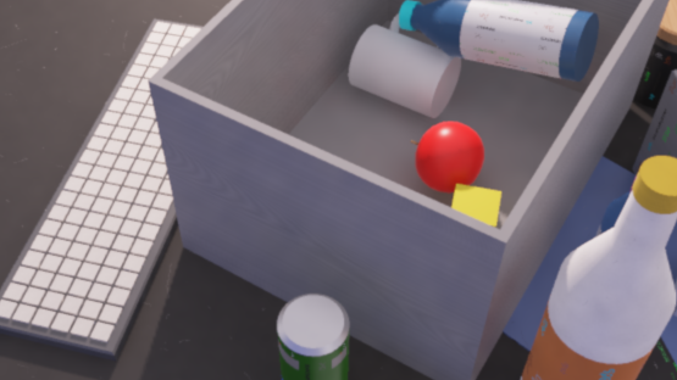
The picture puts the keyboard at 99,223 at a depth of 0.851m.
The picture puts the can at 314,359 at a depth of 0.640m.
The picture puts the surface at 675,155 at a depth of 0.831m.
